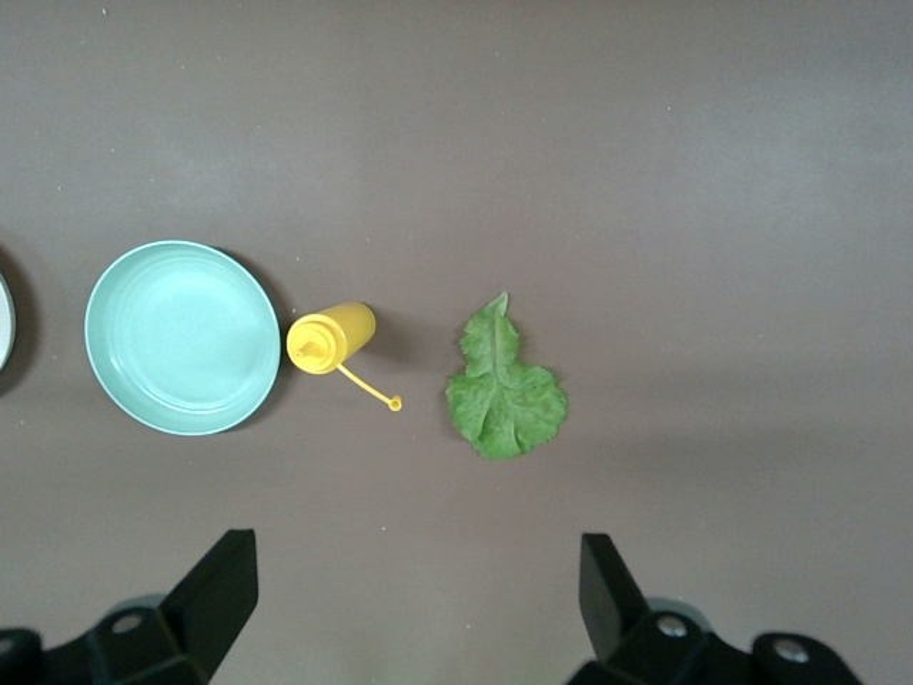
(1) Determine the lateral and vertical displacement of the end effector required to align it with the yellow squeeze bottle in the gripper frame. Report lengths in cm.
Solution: left 8.3; up 3.4
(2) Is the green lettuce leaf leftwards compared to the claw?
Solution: Nope.
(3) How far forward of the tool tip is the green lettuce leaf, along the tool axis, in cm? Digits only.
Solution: 39.6
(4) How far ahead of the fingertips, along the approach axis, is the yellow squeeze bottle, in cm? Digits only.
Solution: 26.2
